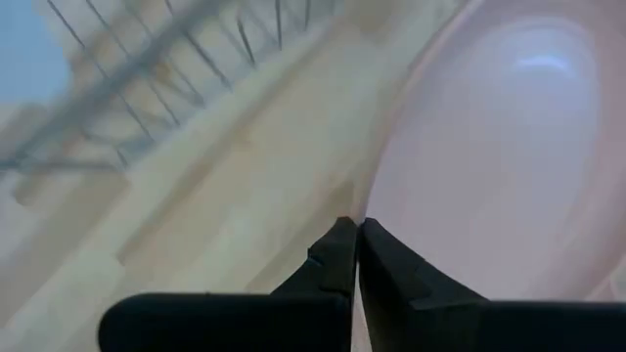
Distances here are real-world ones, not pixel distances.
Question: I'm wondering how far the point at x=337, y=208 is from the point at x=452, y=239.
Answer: about 5.6 inches

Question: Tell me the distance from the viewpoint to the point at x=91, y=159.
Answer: about 11.1 inches

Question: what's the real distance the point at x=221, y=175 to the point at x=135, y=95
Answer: about 4.3 inches

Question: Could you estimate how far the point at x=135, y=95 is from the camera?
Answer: about 11.3 inches

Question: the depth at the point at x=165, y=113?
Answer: about 11.2 inches

